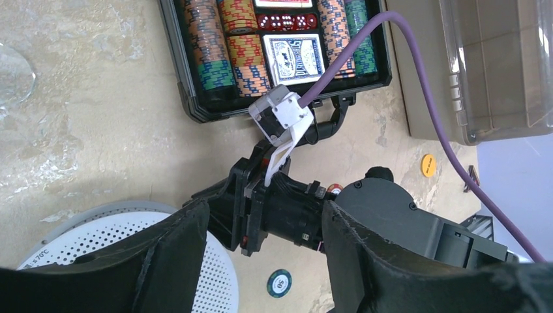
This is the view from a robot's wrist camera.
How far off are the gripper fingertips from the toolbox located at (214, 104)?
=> 19.0 centimetres from the fingertips.
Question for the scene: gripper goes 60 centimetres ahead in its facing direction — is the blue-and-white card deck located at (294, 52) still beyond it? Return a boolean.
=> false
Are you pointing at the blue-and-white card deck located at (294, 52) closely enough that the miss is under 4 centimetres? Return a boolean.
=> false
